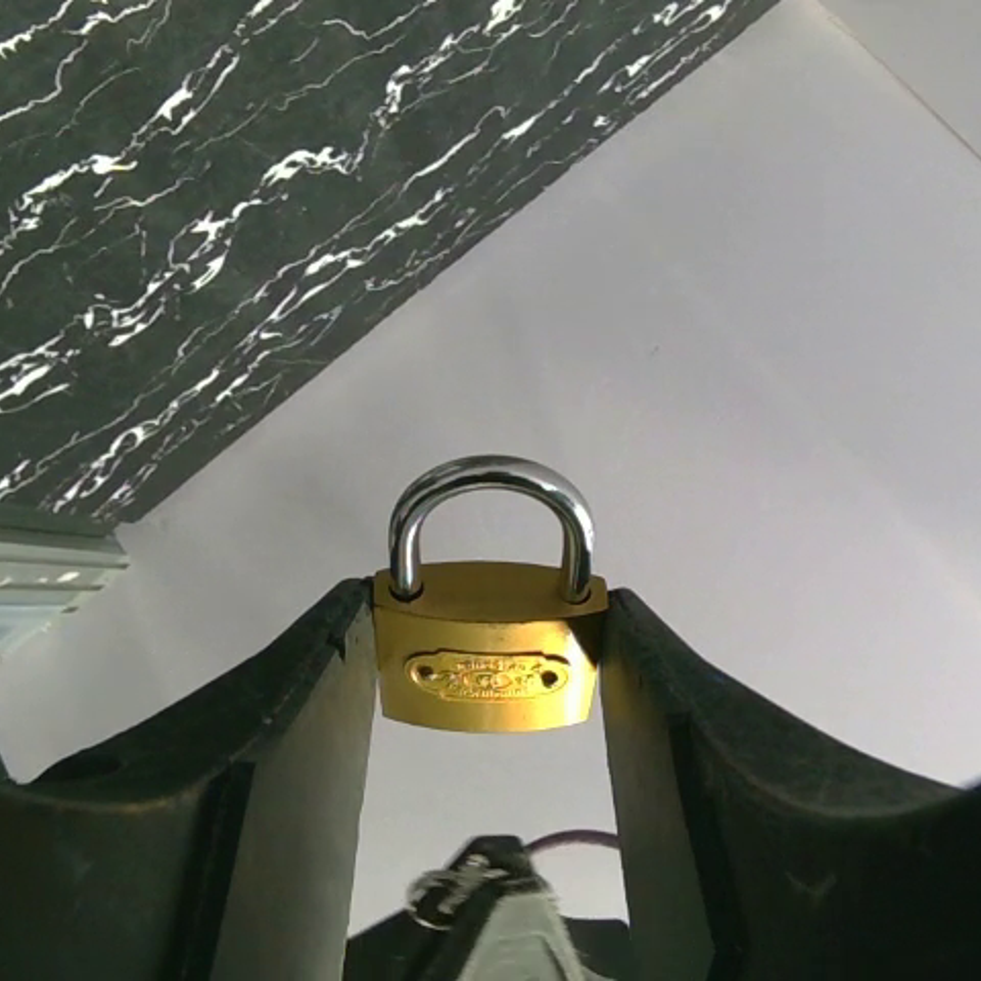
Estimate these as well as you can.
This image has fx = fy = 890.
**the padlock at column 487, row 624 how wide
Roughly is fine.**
4 cm.

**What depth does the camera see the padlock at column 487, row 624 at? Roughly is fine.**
14 cm.

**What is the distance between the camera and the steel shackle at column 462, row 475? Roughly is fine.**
13 cm.

